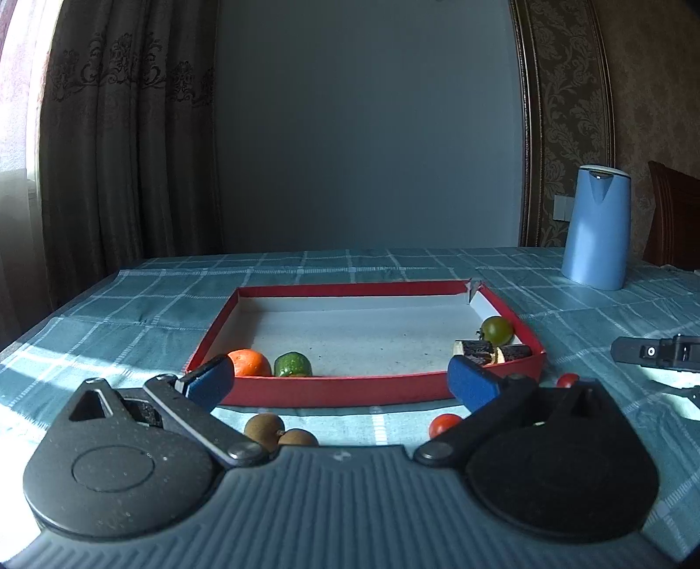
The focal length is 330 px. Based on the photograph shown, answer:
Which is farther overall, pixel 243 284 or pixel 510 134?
pixel 510 134

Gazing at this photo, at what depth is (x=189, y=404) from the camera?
8.0 cm

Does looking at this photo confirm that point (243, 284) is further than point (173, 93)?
No

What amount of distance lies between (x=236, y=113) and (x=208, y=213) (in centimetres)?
45.7

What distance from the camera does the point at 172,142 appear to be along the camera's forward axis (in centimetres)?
104.3

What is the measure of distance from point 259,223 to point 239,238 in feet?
0.397

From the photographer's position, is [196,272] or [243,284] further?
[196,272]

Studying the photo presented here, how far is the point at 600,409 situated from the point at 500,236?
1.226 meters

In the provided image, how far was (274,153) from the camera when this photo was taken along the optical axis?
1.251m

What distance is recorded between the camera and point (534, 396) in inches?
3.29

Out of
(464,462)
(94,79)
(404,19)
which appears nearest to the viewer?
(464,462)

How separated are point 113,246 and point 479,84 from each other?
1360 mm

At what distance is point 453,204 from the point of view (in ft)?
3.834

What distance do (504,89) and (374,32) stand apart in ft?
1.819

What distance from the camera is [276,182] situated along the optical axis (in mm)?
1286

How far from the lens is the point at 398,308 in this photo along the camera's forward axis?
16.34 inches

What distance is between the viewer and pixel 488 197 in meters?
1.118

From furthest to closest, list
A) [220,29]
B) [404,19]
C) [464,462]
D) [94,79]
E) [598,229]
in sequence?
[220,29] > [404,19] > [94,79] > [598,229] > [464,462]

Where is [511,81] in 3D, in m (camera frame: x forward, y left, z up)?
(0.949, -0.644, 0.746)

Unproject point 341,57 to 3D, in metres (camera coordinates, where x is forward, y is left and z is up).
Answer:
(1.084, 0.000, 0.874)

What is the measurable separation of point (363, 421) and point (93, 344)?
0.335 metres

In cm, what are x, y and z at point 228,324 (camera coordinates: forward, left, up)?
(35.5, 13.0, -5.3)

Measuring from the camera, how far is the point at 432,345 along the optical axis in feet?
1.094
